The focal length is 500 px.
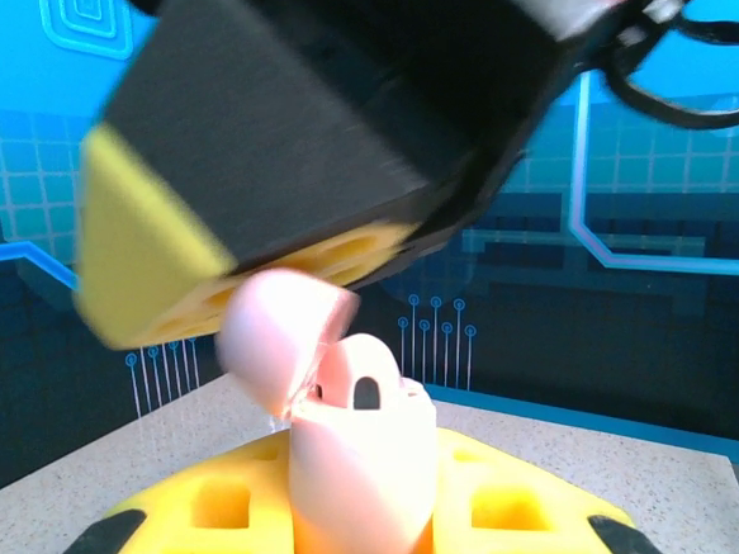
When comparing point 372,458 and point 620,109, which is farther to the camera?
point 620,109

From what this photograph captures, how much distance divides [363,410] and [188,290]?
3.2cm

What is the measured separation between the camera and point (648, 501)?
48.8 cm

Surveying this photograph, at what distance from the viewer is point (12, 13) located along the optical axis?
507mm

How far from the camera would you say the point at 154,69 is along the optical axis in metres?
0.08

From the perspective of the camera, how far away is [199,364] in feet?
2.54

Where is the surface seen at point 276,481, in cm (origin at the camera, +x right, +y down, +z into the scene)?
(-1.4, 3.0, 7.3)

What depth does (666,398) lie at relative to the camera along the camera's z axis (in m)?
0.64

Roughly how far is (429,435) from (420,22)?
0.07 metres

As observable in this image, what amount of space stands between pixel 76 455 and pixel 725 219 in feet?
2.69

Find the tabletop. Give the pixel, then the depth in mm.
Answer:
[700, 477], 525 mm

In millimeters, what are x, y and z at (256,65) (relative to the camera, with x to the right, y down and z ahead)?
(-19, -35, 80)

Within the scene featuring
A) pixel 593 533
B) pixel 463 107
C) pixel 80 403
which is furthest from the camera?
pixel 80 403

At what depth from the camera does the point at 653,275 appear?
62.2 centimetres

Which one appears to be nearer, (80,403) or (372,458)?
(372,458)

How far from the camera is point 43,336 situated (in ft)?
1.82

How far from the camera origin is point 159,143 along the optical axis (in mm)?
78

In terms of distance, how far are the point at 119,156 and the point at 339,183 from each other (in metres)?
0.04
